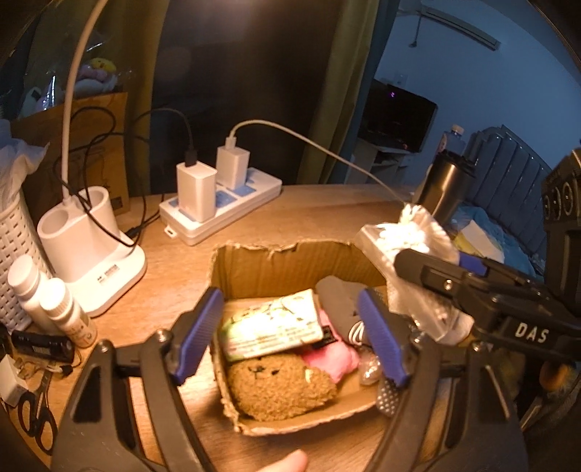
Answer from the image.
The tissue pack seen at <272, 325> closer than 20 cm to the lens?

yes

In terms of distance from the camera, does the brown plush toy seen at <280, 389> exceed the cardboard box seen at <254, 261>?

no

Determine whether the surface at <370, 302> is positioned farther from the camera than the surface at <436, 144>.

no

How much more distant from the viewpoint is the surface at <444, 86> than the surface at <185, 389>? In centimeters, please. Leave out the unit.

112.1

The surface at <226, 345> nearer to the lens than the surface at <205, 95>?

yes

